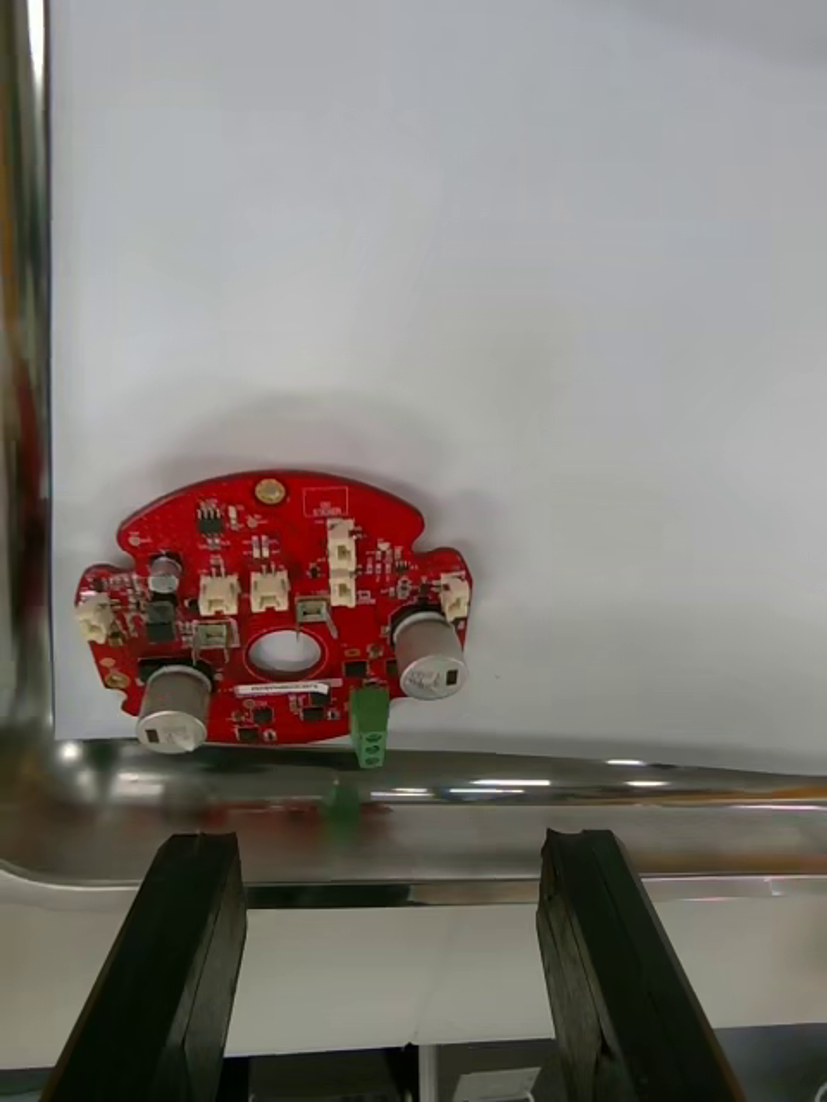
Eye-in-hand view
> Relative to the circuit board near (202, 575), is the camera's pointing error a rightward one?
yes
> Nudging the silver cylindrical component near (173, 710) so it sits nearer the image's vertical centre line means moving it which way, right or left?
right
